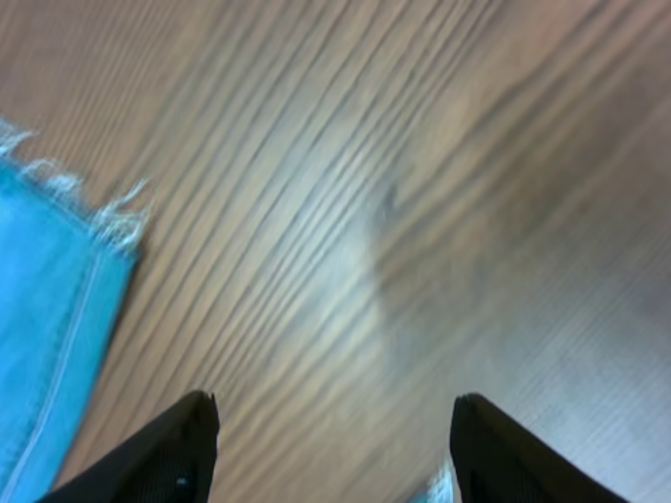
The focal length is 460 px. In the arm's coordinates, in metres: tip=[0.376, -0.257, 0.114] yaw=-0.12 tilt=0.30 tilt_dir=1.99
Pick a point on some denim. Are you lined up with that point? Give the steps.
Denim: pixel (11, 263)
Spot straight below the gripper: (375, 279)
Offset right in the image ~ -0.204 m
Offset up in the image ~ 0.000 m
Image right, in the arm's axes = (cos(yaw), sin(yaw)) = (cos(-0.12), sin(-0.12)) = (0.993, -0.120)
Image up, in the arm's axes = (-sin(yaw), cos(yaw)) = (0.120, 0.993)
Move = offset right * image right + offset up * image up = -0.204 * (0.993, -0.120) + 0.000 * (0.120, 0.993) = (-0.203, 0.024) m
New position = tip + move = (0.376, -0.257) + (-0.203, 0.024) = (0.173, -0.233) m
Length of the move = sqrt((-0.203)**2 + 0.024**2) = 0.204 m
Lined up (within 0.02 m)? 0.204 >= 0.02, so no
